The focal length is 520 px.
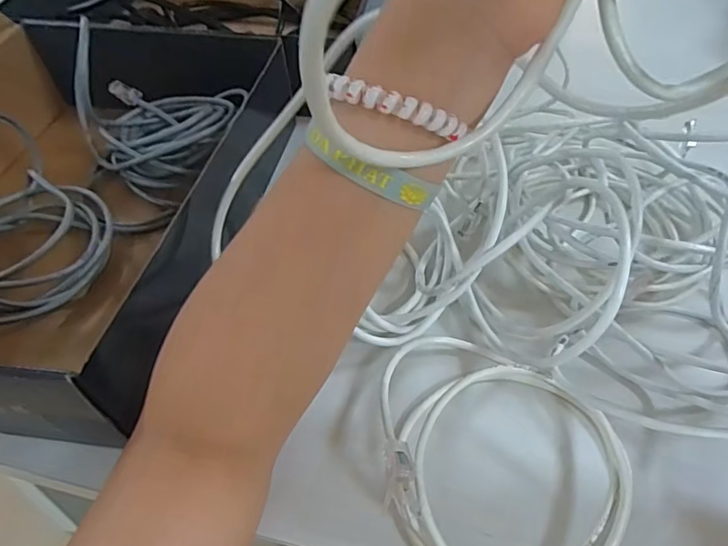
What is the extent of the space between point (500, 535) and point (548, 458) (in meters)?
0.05

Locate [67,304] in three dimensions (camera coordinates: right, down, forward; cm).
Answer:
(-20.0, 2.4, 37.3)

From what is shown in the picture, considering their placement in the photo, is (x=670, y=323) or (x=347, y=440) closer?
(x=347, y=440)

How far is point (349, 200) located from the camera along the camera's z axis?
19.8 centimetres

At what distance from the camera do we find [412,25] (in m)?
0.17

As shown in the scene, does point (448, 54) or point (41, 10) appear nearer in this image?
point (448, 54)

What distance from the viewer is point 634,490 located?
257 mm

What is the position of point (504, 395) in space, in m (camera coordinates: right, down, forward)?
(0.089, 0.077, 0.308)

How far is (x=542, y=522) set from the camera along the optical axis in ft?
0.84

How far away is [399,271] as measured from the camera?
38.2 cm

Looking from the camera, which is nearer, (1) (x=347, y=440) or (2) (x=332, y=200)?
(2) (x=332, y=200)

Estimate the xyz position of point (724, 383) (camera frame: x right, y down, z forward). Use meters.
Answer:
(0.228, 0.069, 0.298)

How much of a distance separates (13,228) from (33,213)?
0.02m

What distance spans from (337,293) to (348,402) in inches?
4.48

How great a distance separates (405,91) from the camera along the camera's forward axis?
0.18 meters

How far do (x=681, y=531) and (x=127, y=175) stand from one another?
1.483 feet

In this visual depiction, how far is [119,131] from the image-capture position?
1.462 ft

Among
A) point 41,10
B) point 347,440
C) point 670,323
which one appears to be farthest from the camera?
point 41,10

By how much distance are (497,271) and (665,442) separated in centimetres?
15.9

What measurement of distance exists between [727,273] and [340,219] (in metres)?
0.30

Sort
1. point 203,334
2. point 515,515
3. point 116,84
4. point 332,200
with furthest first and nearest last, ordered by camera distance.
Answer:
point 116,84
point 515,515
point 203,334
point 332,200

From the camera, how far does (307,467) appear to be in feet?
0.93

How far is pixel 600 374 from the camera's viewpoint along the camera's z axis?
310 millimetres
